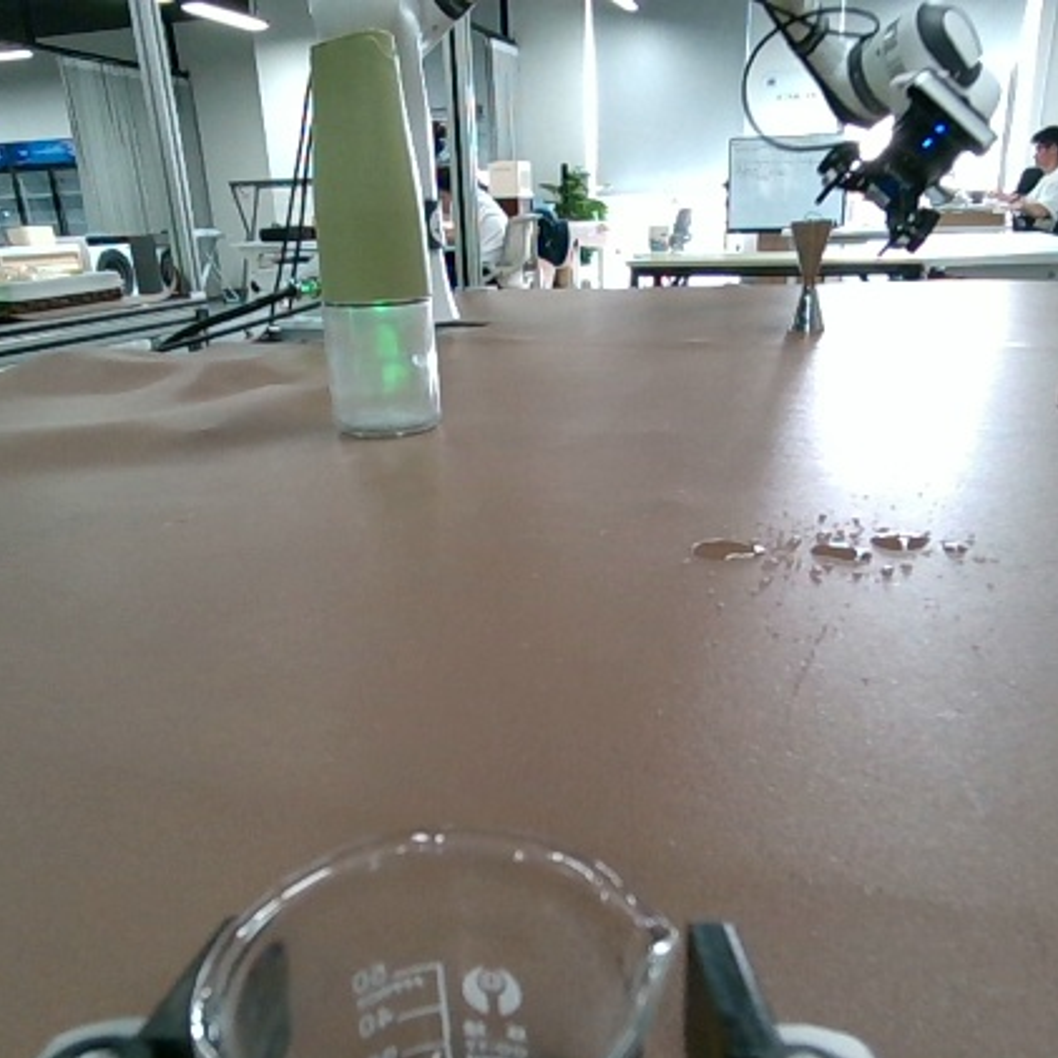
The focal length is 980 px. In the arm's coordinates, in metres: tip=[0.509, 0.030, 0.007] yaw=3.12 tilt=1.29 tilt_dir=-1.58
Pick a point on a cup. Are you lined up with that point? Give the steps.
Cup: pixel (423, 1019)
Spot straight below the gripper: (485, 961)
Error right in the picture: about -0.009 m
Error up in the picture: about -0.014 m
Picture right, in the arm's axes = (cos(yaw), sin(yaw)) = (cos(3.12), sin(3.12)) = (-1.000, 0.022)
Picture up, in the arm's axes = (-sin(yaw), cos(yaw)) = (-0.022, -1.000)
Move = error right * picture right + error up * picture up = -0.009 * (-1.000, 0.022) + (-0.014) * (-0.022, -1.000) = (0.009, 0.014) m
Target = tip + move = (0.509, 0.030) + (0.009, 0.014) = (0.518, 0.044) m
Length of the move = sqrt(0.009^2 + 0.014^2) = 0.017 m
Lined up (within 0.02 m)? 0.017 < 0.02, so yes
